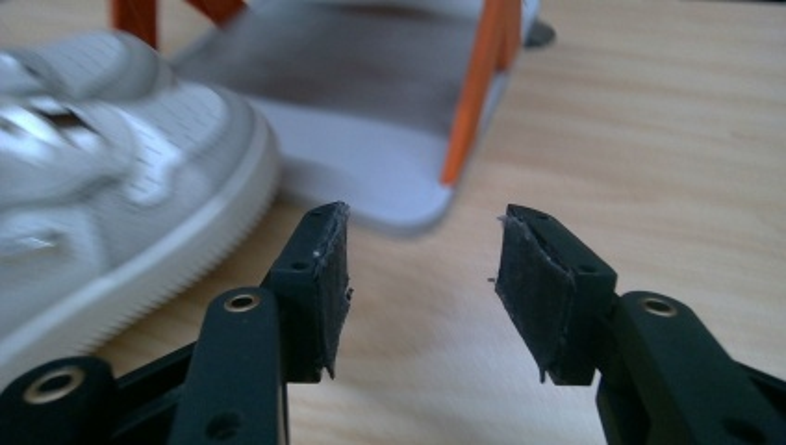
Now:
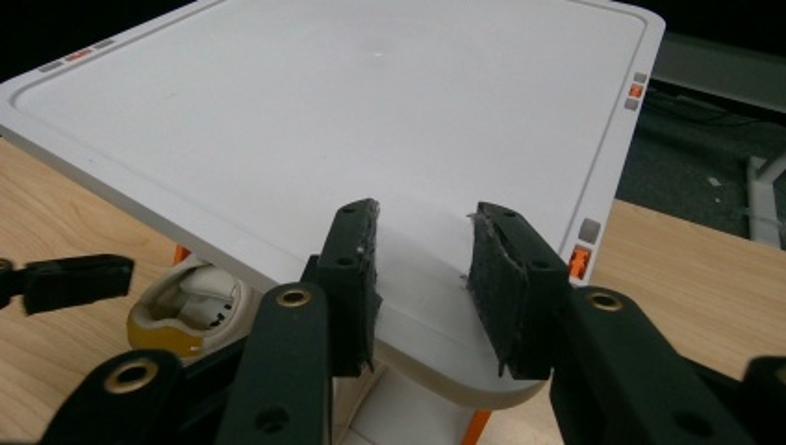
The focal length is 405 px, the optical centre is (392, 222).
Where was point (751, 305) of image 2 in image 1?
[753, 48]
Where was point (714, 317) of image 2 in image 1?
[713, 63]
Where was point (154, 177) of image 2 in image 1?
out of view
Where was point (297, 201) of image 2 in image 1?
out of view
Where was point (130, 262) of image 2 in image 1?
moved
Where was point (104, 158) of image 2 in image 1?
out of view
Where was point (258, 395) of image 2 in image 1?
on the gripper
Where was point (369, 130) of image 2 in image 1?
out of view
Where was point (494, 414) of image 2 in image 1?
[478, 163]
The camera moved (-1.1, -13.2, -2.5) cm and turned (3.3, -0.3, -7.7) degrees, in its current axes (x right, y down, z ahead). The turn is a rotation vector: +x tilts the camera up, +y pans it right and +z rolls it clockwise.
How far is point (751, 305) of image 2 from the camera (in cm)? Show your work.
Same point in image 1: (753, 48)
Lens distortion: small
Corrected for the turn = (753, 48) rotated by (-3.3, 0.3, 7.7) degrees = (768, 123)
Disparity in y = 123 - 305 = -182 px
Pixels from centre = 123 - 222 = -99 px
Depth = (focal length * move down - pixels from centre * move ahead) / disparity = (405 * (-13.2) - (-99) * (-2.5)) / (-182) = (-5346 - 247.5) / (-182) = -5593.5 / (-182) = 30.7 cm
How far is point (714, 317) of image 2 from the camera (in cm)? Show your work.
Same point in image 1: (713, 63)
Lens distortion: small
Corrected for the turn = (713, 63) rotated by (-3.3, 0.3, 7.7) degrees = (727, 132)
Disparity in y = 132 - 317 = -185 px
Pixels from centre = 132 - 222 = -90 px
Depth = (focal length * move down - pixels from centre * move ahead) / disparity = (405 * (-13.2) - (-90) * (-2.5)) / (-185) = (-5346 - 225) / (-185) = -5571 / (-185) = 30.1 cm
